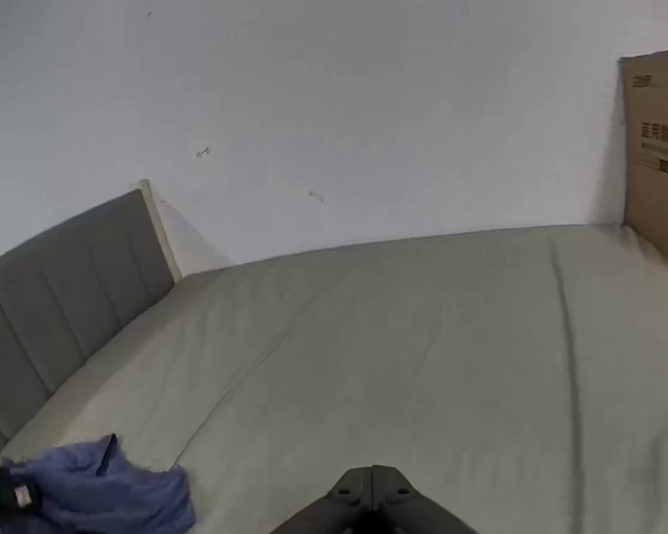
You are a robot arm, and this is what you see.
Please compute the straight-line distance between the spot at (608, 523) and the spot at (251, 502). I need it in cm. Approx. 36.3 cm.
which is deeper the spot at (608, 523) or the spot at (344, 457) The spot at (344, 457).
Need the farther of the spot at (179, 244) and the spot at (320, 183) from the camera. The spot at (179, 244).
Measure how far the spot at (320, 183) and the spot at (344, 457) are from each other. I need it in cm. Approx. 82.3 cm.
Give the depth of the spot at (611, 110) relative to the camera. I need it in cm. Approx. 75.2 cm.
